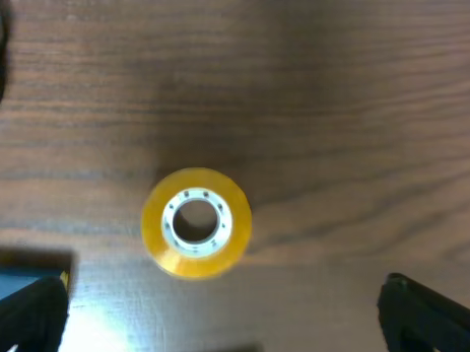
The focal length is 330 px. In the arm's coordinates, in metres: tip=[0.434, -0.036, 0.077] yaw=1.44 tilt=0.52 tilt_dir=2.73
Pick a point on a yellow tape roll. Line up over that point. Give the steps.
Yellow tape roll: at (199, 259)
Where the gripper would land: (196, 261)
Error right in the image ≈ 0.001 m
Error up in the image ≈ 0.001 m
Image right, in the arm's axes = (cos(yaw), sin(yaw)) = (cos(1.44), sin(1.44)) = (0.130, 0.991)
Image up, in the arm's axes = (-sin(yaw), cos(yaw)) = (-0.991, 0.130)
Move = error right × image right + error up × image up = 0.001 × (0.130, 0.991) + 0.001 × (-0.991, 0.130) = (-0.001, 0.001) m
Target = tip + move = (0.434, -0.036) + (-0.001, 0.001) = (0.433, -0.035) m
Length of the move = √((-0.001)² + 0.001²) = 0.001 m
Lined up before the move (within 0.02 m)? 0.001 < 0.02, so yes
